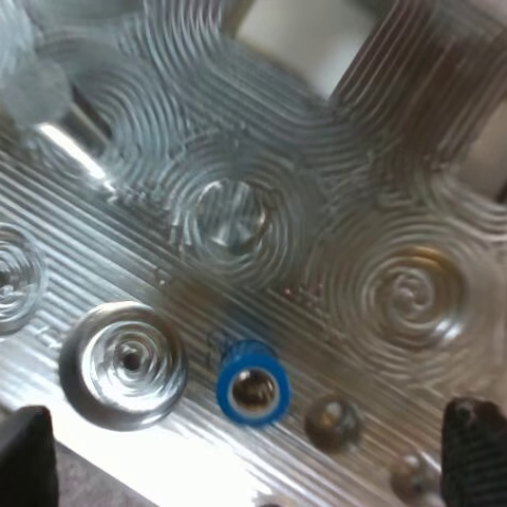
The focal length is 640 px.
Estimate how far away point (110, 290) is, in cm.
19.6
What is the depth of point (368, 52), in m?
0.196
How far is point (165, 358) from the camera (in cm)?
19.6
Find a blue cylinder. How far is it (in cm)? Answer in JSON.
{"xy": [252, 385], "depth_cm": 15.5}
